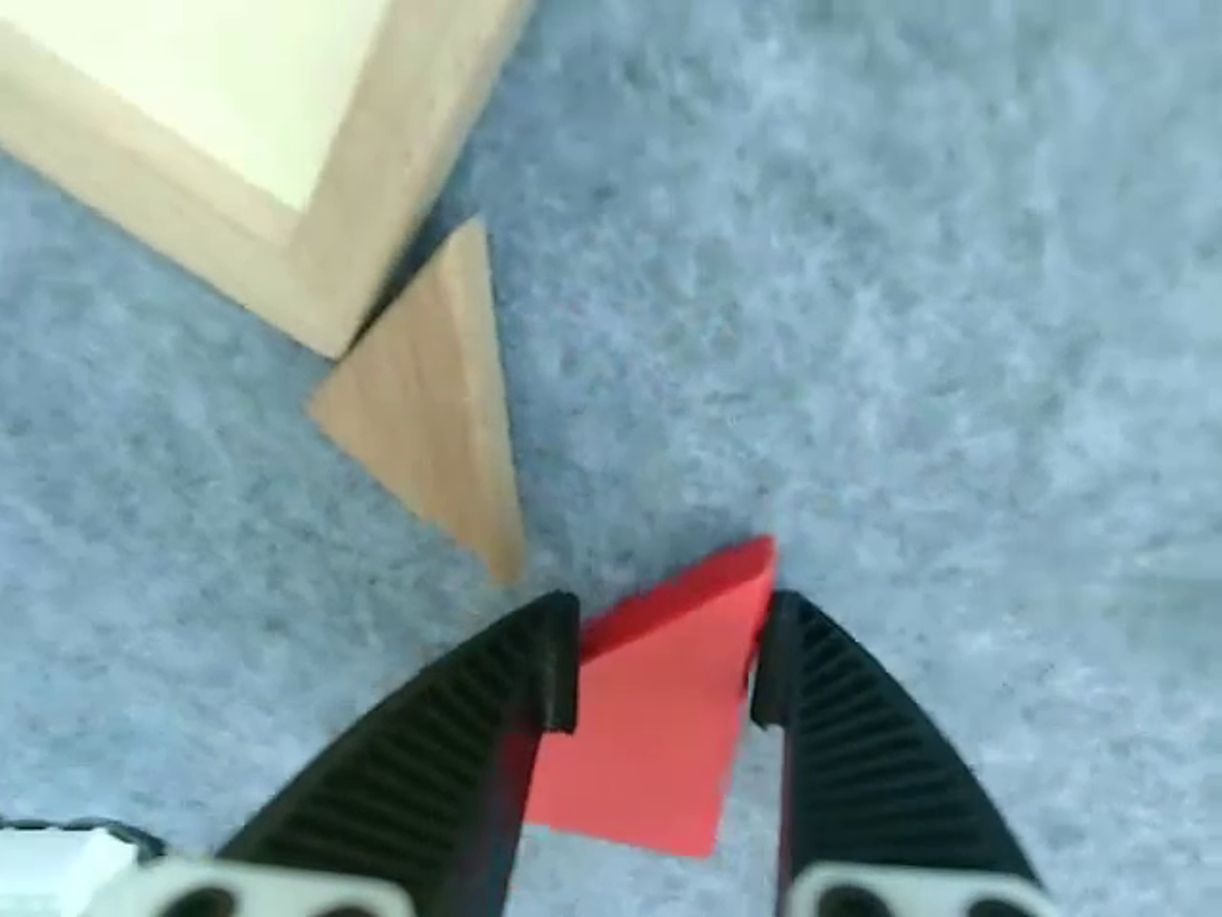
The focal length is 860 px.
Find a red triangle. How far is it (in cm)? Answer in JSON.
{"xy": [638, 778], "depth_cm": 13.1}
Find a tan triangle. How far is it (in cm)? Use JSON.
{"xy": [413, 402], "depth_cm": 10.0}
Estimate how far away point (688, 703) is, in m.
0.12
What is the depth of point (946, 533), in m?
0.11
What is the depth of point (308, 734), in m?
0.16
